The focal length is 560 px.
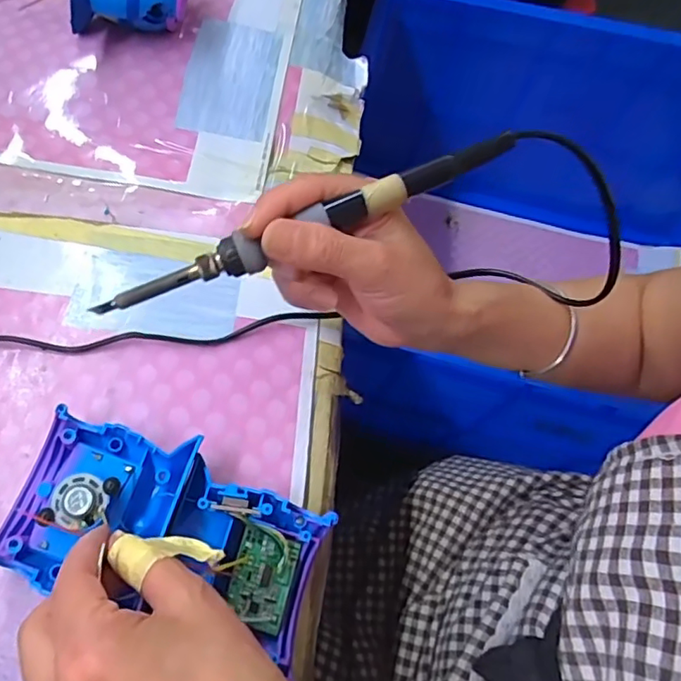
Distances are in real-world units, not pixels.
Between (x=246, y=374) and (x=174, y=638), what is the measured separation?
165 mm

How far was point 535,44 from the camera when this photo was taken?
70.3 centimetres

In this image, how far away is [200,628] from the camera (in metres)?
0.219

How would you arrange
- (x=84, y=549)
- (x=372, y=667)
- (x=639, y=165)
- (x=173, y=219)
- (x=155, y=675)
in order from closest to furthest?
(x=155, y=675) → (x=84, y=549) → (x=173, y=219) → (x=372, y=667) → (x=639, y=165)

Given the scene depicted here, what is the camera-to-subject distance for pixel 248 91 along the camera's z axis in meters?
0.418

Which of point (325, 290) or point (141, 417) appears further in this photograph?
point (141, 417)

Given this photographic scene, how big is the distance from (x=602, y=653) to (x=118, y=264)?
326 millimetres

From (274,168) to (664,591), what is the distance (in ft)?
1.085

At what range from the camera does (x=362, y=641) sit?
0.467m

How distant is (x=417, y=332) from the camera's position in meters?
0.297

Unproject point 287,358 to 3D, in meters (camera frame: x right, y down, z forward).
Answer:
(-0.036, 0.010, 0.364)

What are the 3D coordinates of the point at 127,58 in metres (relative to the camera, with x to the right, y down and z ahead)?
(-0.167, -0.221, 0.404)

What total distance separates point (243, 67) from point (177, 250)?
0.167 meters

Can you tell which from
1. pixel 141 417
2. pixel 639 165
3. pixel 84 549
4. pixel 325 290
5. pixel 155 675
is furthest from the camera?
pixel 639 165

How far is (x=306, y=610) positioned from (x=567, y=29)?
70.5cm

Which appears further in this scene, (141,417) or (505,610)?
(505,610)

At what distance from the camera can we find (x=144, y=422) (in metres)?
0.332

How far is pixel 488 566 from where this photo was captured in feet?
1.451

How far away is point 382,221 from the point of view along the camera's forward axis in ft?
0.905

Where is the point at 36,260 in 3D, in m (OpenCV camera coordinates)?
(-0.206, -0.054, 0.355)

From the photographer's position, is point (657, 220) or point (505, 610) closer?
point (505, 610)

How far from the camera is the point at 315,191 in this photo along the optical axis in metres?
0.261

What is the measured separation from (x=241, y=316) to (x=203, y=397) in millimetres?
58
